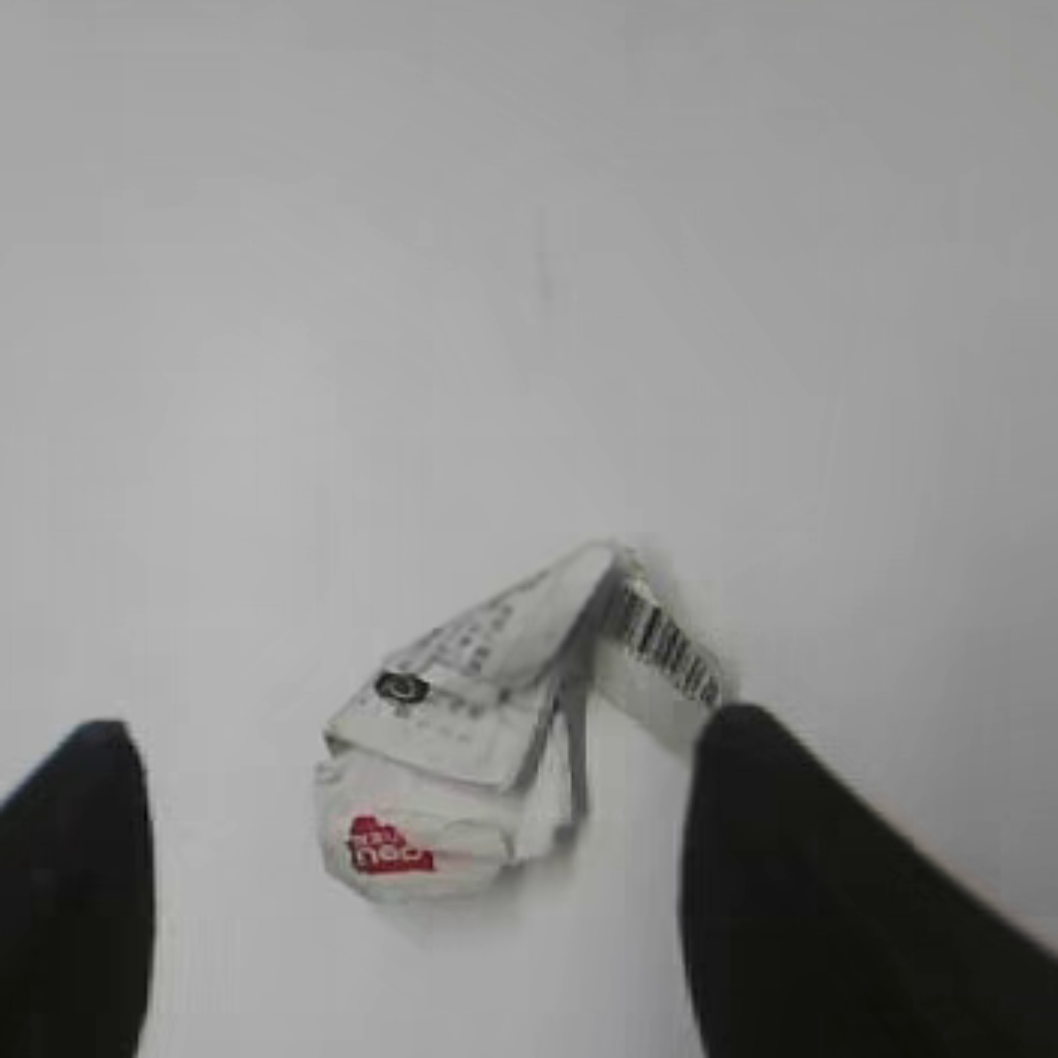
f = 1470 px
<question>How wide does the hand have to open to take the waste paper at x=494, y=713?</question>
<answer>47 millimetres</answer>
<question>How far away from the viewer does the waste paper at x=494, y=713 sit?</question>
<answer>266 millimetres</answer>
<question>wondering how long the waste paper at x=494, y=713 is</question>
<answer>77 millimetres</answer>
